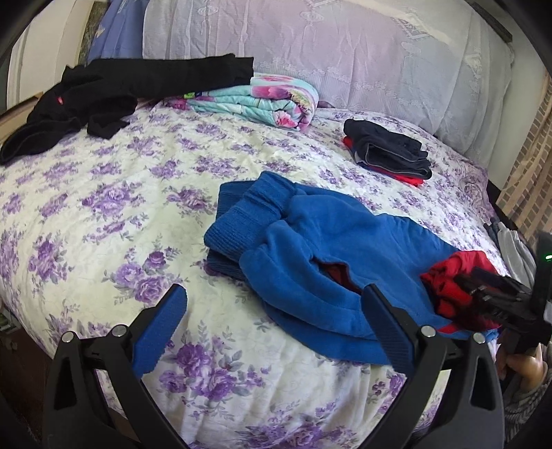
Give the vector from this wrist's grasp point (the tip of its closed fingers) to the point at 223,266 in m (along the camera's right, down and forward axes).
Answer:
(-0.035, -0.007, 0.014)

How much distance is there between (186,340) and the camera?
0.108 meters

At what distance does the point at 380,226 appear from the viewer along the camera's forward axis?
0.232 meters

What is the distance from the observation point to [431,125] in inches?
27.20

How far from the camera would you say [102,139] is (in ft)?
0.934

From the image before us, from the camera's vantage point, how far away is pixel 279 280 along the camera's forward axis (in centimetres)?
11.4

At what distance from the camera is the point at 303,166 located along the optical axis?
341 millimetres

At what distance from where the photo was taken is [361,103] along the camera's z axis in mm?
754

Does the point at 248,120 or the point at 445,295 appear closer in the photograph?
the point at 445,295

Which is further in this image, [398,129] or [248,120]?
[398,129]

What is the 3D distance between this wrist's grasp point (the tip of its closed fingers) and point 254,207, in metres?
0.055

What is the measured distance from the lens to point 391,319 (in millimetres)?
73

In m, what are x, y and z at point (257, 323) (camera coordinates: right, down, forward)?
(-0.010, 0.062, 0.128)

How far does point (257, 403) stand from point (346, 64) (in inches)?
40.00

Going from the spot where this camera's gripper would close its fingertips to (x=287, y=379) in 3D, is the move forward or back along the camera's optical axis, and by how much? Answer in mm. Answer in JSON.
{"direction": "back", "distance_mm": 23}

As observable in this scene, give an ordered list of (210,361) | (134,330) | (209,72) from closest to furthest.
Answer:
(134,330) < (210,361) < (209,72)

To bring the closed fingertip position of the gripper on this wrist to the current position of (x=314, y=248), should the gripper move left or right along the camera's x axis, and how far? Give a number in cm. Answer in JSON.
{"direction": "right", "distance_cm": 2.9}

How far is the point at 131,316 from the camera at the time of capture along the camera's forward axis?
0.344 feet

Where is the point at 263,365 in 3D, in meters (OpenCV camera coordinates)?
(-0.006, 0.084, 0.110)

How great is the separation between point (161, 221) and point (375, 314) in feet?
0.582

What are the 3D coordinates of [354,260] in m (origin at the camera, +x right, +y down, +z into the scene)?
(0.071, 0.029, 0.175)

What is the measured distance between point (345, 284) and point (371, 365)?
0.070 metres

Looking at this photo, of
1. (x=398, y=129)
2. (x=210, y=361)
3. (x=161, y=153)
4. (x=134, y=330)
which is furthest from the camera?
(x=398, y=129)

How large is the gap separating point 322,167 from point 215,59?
446 mm

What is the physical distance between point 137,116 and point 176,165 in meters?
0.311

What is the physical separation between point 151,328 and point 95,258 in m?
0.106

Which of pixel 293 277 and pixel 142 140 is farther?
pixel 142 140
